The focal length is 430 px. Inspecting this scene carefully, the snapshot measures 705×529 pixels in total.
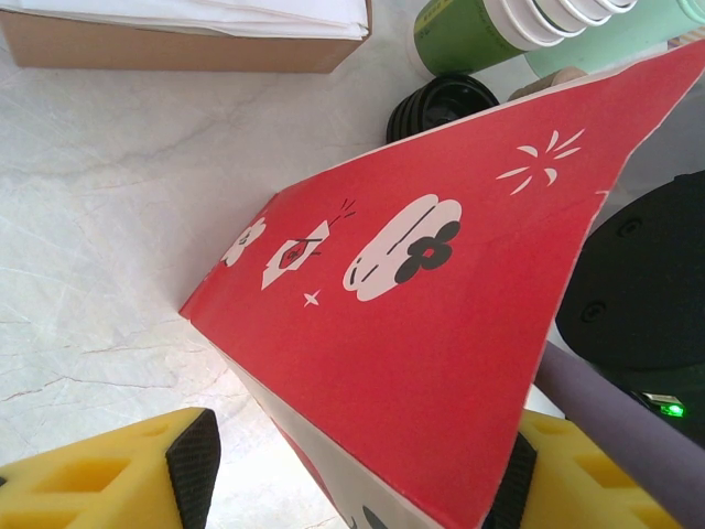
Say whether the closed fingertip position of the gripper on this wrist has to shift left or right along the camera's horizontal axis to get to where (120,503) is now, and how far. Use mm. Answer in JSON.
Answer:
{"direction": "left", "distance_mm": 30}

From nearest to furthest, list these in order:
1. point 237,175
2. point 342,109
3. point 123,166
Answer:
1. point 123,166
2. point 237,175
3. point 342,109

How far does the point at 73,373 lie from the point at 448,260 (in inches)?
9.80

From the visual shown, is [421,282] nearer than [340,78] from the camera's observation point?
Yes

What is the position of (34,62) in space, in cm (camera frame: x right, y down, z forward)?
(-17.3, -11.3, 23.8)

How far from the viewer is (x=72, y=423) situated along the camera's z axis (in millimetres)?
249

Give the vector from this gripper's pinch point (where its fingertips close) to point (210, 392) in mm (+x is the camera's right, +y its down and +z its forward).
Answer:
(-91, 50, 196)

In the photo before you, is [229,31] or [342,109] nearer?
[229,31]

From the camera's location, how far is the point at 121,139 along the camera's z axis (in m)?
0.27

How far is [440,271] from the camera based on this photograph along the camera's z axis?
90 mm

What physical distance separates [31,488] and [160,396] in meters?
0.23

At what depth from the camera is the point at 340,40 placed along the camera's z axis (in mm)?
278

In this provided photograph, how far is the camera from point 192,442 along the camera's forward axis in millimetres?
79

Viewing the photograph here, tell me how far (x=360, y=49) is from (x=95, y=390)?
31.4 centimetres

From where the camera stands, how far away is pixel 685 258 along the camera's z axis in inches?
3.73

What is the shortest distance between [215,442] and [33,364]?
8.25 inches

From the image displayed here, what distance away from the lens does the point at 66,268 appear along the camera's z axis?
249 mm

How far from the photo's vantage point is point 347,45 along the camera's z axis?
0.29 metres

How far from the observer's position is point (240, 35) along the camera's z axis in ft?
0.81

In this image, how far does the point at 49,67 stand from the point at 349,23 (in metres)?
0.18

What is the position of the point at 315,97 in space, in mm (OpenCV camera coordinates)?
(-24, -129, 331)

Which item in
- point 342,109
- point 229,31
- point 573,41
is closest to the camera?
point 229,31

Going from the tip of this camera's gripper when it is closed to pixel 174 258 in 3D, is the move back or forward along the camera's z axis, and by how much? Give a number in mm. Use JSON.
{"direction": "forward", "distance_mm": 186}

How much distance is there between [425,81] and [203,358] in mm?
296

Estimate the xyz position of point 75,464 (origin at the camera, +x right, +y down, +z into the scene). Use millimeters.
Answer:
(-43, 31, 68)

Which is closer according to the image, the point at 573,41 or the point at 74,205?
the point at 74,205

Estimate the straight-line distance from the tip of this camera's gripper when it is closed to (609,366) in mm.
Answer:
58
